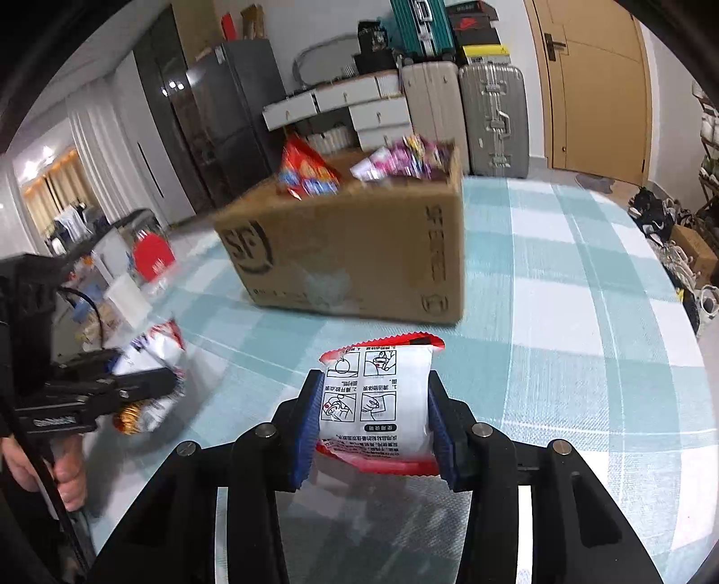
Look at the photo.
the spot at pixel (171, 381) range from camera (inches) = 6
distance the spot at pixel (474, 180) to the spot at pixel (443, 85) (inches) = 52
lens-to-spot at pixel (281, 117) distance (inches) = 61
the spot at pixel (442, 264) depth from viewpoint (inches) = 7
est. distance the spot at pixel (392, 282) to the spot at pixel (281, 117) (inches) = 81
